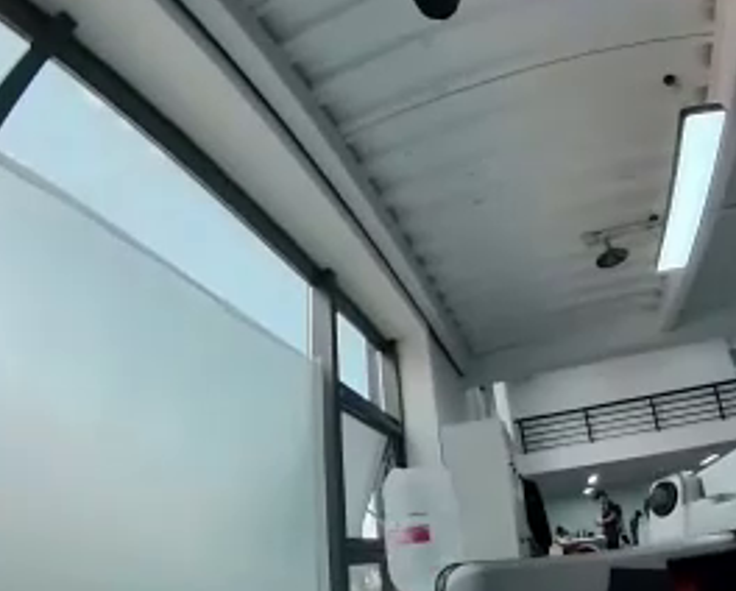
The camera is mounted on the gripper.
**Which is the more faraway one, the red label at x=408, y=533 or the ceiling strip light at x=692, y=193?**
the ceiling strip light

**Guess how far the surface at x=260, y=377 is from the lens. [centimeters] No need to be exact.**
around 177 centimeters

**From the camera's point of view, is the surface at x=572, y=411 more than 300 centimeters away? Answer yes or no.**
yes

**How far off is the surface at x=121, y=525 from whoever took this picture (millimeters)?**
around 918 millimeters

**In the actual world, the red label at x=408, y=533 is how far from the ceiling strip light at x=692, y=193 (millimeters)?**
around 2307 millimeters

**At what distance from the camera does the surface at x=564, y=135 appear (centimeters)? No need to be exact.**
around 230 centimeters

